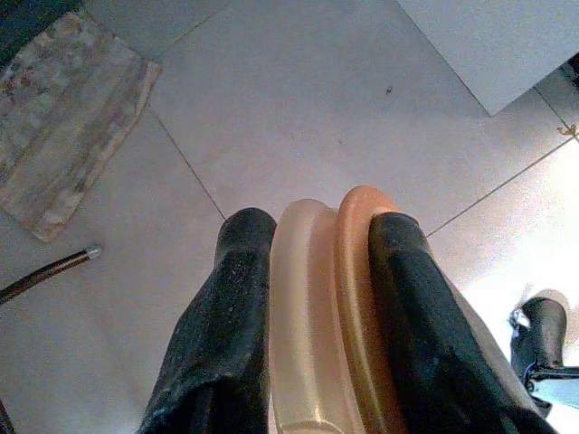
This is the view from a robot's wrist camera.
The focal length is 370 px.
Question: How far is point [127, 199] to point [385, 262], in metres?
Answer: approximately 0.716m

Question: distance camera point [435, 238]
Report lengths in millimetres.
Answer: approximately 615mm

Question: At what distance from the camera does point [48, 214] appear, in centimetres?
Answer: approximately 72.1cm

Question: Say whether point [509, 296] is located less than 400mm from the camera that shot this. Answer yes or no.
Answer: no

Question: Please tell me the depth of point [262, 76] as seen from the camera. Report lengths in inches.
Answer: approximately 26.5in

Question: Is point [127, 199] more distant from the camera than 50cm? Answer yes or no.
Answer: yes

